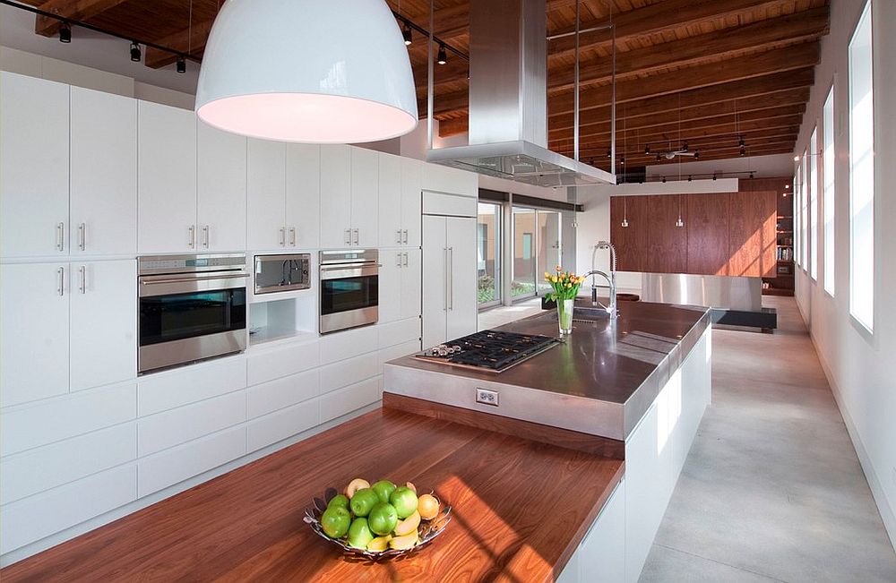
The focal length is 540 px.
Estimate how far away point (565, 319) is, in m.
3.31
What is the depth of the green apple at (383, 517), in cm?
115.0
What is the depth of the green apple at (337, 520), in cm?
117.3
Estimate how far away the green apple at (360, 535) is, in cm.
114.5
